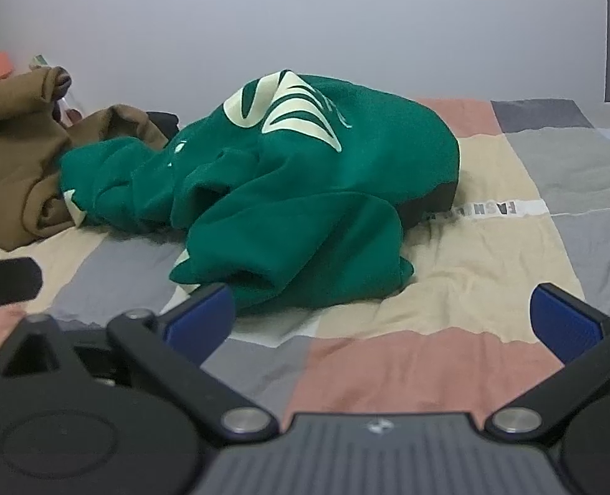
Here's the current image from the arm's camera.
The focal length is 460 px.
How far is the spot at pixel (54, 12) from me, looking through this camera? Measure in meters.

Its depth is about 1.722 m.

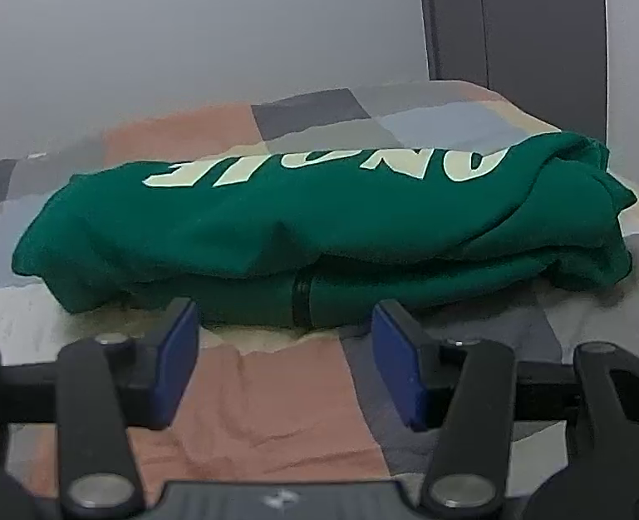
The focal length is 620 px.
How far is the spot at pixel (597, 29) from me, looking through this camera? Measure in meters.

Its depth is about 1.121 m.

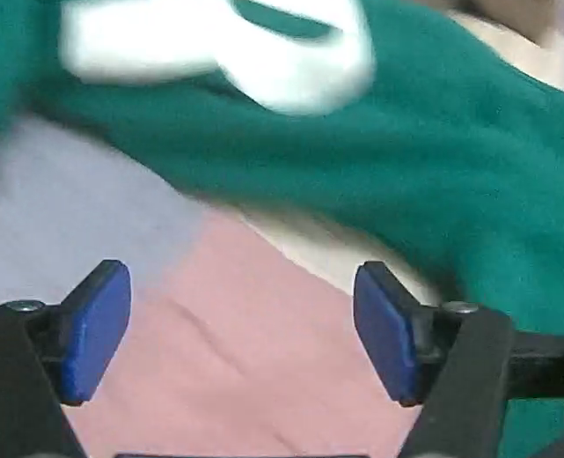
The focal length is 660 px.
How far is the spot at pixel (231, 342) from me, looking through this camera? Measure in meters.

Its depth is about 0.388 m.

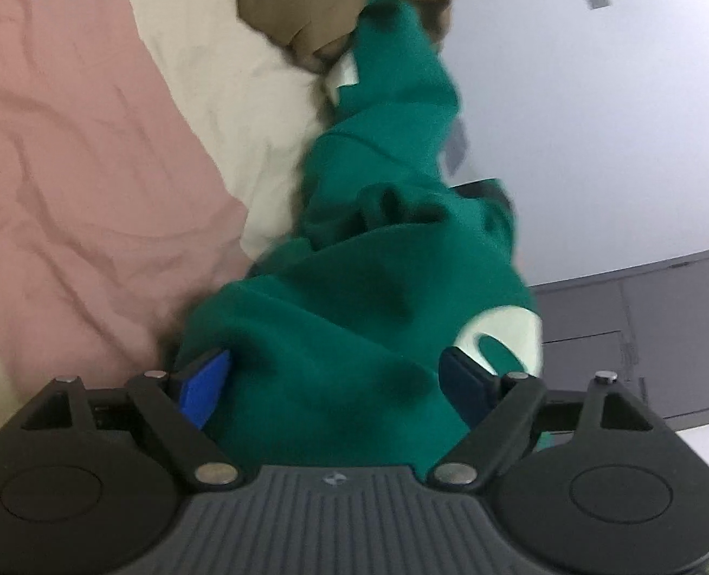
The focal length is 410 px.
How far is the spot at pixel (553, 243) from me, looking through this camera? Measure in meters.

Its depth is about 1.744 m.

